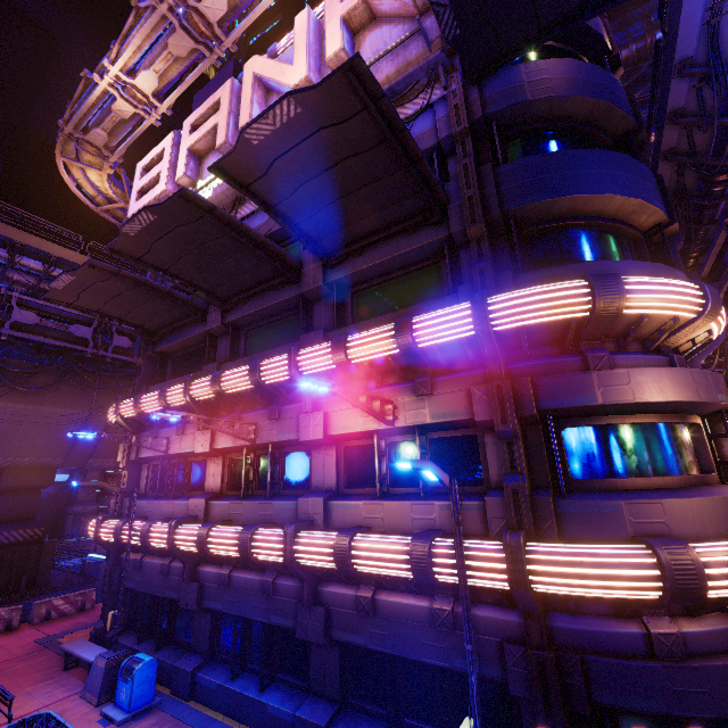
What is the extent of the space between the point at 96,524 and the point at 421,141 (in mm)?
17641

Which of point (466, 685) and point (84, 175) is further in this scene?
point (84, 175)

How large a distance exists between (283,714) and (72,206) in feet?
294

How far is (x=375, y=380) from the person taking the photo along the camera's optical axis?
938cm

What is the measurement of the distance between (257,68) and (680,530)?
18031mm

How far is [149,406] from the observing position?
552 inches

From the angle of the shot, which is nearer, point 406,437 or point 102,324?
point 406,437

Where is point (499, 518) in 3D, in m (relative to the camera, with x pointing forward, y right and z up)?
(7.00, 2.61, -2.96)

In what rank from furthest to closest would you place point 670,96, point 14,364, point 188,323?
point 14,364, point 188,323, point 670,96

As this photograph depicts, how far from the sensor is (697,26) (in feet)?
26.3

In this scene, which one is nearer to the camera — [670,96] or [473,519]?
[473,519]

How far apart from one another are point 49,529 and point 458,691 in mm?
60005

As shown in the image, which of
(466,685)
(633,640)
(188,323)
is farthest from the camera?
(188,323)

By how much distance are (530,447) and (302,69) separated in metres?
13.1

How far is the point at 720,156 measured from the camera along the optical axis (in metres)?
10.4

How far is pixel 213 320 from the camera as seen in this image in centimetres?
1411

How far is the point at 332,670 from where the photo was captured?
8.74 m

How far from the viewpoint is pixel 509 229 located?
8.95 meters

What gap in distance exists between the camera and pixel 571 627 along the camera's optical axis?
621 centimetres

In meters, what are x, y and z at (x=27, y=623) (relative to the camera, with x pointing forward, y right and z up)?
(16.94, -15.64, -12.09)

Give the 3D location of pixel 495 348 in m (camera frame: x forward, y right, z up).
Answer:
(7.55, 2.72, 0.32)

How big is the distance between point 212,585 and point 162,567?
2.66m

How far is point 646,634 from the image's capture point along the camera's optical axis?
19.3 feet
